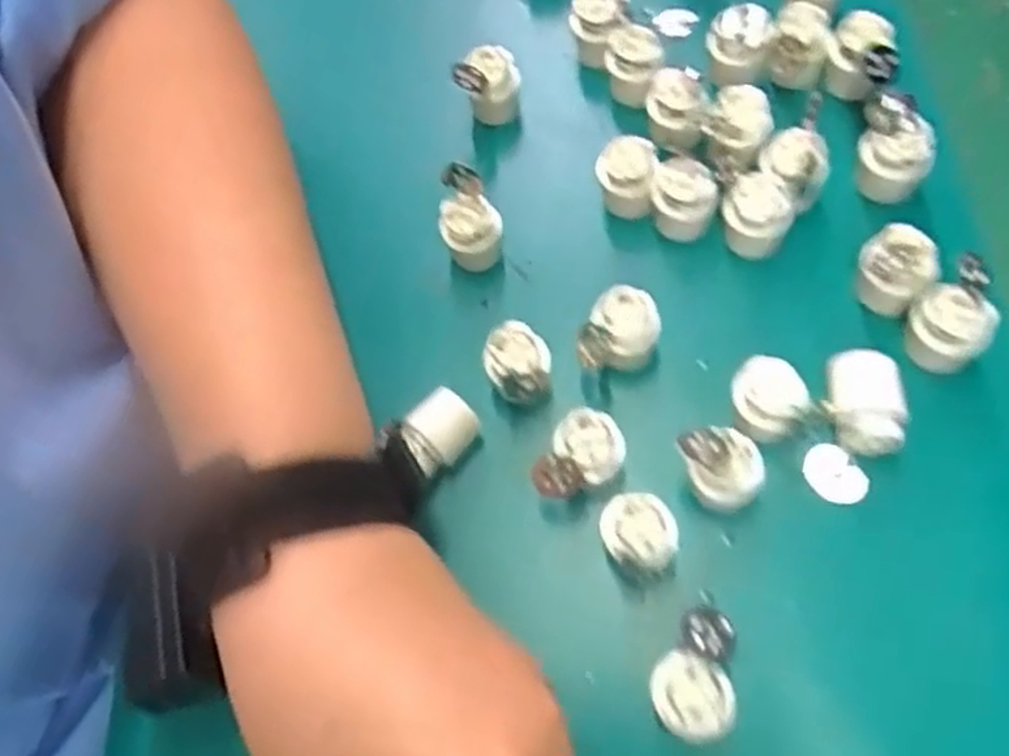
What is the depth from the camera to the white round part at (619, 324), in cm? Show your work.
Edge pixels: (619, 284), (619, 373)
Actual span parallel to the image plane ~ 3.0 cm
Apparent span = 373 - 284 = 89 px
Focal length ~ 880 px
Distance = focal length * actual span / apparent span = 880 * 3.0 / 89 = 29.7 cm
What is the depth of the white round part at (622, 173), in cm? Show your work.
Edge pixels: (626, 135), (626, 221)
Actual span parallel to the image plane ~ 3.2 cm
Apparent span = 221 - 135 = 86 px
Distance = focal length * actual span / apparent span = 880 * 3.2 / 86 = 32.7 cm
